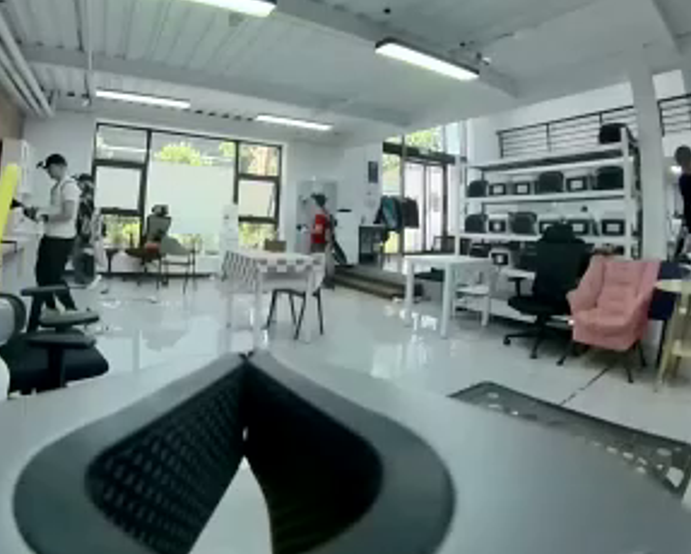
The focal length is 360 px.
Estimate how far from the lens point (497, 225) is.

4.26 metres

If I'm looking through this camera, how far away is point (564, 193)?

3.54 metres

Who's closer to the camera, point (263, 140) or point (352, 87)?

point (352, 87)

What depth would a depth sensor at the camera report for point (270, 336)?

3.50 metres

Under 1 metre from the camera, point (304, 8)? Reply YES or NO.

NO

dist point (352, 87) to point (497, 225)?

2.42 metres

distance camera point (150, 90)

3.83 metres

